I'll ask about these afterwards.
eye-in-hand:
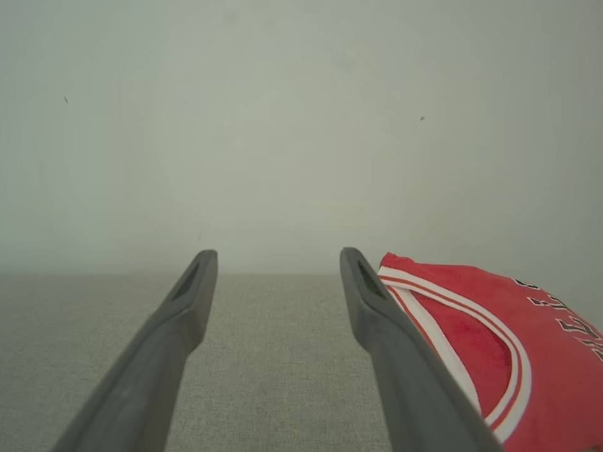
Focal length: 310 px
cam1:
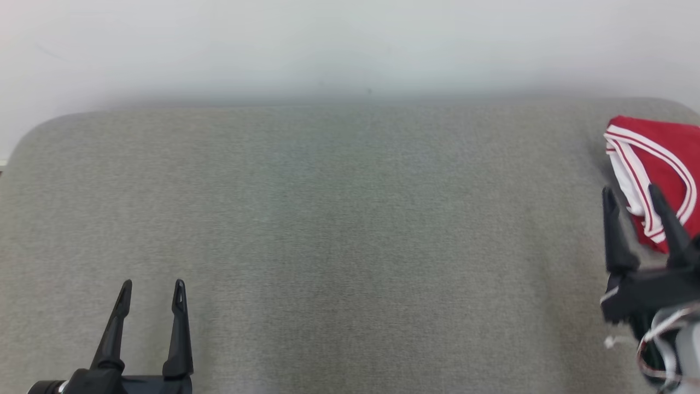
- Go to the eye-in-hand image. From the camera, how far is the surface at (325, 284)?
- Roughly 42.0 centimeters from the viewpoint.
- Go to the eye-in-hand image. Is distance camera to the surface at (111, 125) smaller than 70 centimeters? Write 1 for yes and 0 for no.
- 1
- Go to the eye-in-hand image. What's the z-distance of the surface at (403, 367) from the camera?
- Its depth is about 6.8 centimeters.
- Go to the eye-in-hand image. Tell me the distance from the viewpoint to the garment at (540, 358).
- The camera is 22.7 centimeters from the garment at (540, 358).
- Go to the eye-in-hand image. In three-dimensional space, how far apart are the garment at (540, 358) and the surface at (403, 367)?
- Around 23.5 centimeters, point to point.
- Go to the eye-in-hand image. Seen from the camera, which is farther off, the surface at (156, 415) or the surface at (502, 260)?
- The surface at (502, 260) is the farther one.
